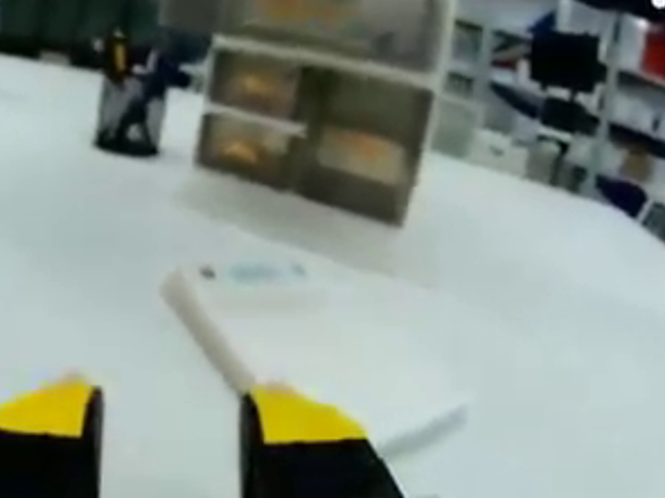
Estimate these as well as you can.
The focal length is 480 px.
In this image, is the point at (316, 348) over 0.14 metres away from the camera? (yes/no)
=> Yes.
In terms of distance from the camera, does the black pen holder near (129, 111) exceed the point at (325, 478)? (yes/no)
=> Yes.
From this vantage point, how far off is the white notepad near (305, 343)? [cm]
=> Roughly 21.5 centimetres.
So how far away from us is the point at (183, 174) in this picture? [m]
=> It's 0.469 metres away.
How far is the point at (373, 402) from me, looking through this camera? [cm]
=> Its depth is about 18.8 centimetres.
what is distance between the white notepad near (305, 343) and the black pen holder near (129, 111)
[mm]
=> approx 385 millimetres
